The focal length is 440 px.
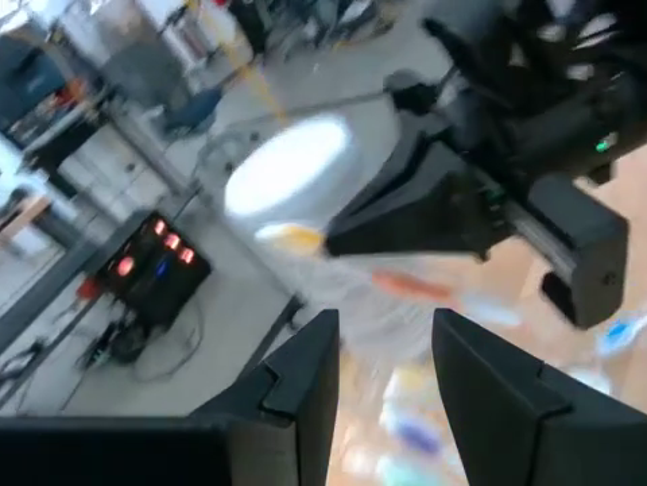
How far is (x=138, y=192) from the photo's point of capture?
334.7 cm

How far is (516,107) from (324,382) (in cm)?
15.9

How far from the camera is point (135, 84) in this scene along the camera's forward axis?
11.194 ft

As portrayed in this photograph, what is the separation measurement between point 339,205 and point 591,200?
0.171 meters

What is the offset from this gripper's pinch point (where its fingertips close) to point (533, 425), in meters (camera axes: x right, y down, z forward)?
(0.014, 0.005, -0.051)

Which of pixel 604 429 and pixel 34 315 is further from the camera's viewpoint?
pixel 34 315

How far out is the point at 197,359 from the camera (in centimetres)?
211.6

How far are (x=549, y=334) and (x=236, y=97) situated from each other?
4.503 metres

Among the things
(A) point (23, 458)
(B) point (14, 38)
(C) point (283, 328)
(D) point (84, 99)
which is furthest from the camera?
(D) point (84, 99)

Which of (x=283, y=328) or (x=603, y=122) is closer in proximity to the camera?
(x=603, y=122)

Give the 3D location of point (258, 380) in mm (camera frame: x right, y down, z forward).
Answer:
(-10, 22, 70)

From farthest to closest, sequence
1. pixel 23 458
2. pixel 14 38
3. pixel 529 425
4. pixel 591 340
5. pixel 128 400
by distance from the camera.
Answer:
pixel 14 38
pixel 128 400
pixel 591 340
pixel 529 425
pixel 23 458

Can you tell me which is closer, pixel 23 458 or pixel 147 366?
pixel 23 458

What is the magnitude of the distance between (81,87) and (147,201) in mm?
910

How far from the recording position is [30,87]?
8.669 ft

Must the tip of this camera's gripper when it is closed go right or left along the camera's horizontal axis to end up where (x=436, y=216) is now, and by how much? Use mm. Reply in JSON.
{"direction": "right", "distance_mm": 38}

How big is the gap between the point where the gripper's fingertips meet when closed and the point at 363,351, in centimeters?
29.0

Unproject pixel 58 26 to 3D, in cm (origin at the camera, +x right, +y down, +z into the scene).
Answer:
(-166.5, -136.3, 281.6)

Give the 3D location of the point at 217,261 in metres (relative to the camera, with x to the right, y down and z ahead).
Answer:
(-0.647, 0.113, 2.721)

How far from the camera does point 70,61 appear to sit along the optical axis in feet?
9.123

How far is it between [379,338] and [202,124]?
3.544 meters

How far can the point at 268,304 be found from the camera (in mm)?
2116

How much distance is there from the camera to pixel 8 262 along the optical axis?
8.315 feet

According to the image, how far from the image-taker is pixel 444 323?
0.096 metres

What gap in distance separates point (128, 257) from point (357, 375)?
217.5 cm

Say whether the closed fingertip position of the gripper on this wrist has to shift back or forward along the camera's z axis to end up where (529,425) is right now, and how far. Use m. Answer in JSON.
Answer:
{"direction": "back", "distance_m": 0.049}

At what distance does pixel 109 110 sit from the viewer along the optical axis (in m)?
2.984
